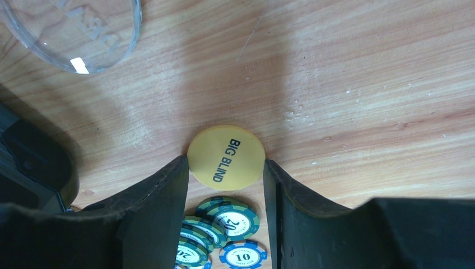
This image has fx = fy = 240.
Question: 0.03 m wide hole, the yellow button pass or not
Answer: No.

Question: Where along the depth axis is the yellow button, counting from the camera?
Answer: About 0.142 m.

